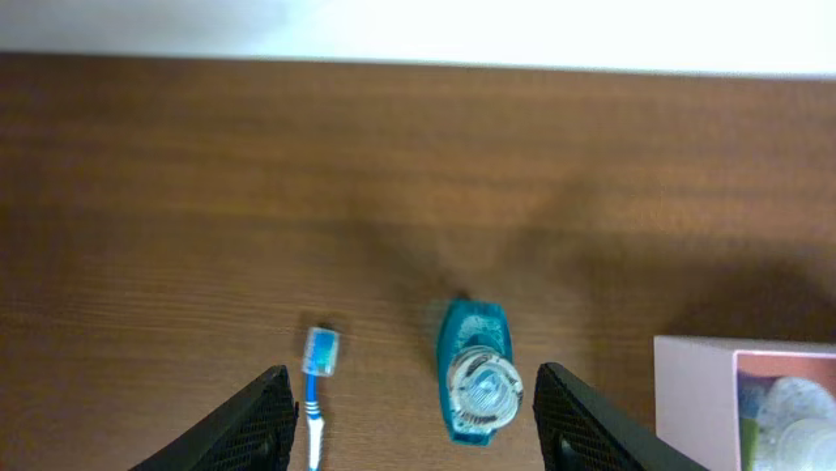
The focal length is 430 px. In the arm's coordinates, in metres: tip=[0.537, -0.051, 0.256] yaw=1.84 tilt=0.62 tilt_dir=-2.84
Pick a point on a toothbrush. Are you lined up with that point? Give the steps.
Toothbrush: at (323, 339)
Where the gripper would land if lowered vertically: (423, 328)
Error right in the image ≈ -0.082 m
Error up in the image ≈ -0.009 m
Image right, in the arm's axes = (cos(yaw), sin(yaw)) = (cos(1.84), sin(1.84)) = (-0.266, 0.964)
Image up, in the arm's axes = (-sin(yaw), cos(yaw)) = (-0.964, -0.266)
Move = error right · image right + error up · image up = -0.082 · (-0.266, 0.964) + (-0.009) · (-0.964, -0.266) = (0.030, -0.077) m
New position = tip + move = (0.537, -0.051) + (0.030, -0.077) = (0.567, -0.128) m
Distance to move = √(0.030² + (-0.077)²) = 0.083 m
Lined up (within 0.02 m)? 0.083 ≥ 0.02, so no
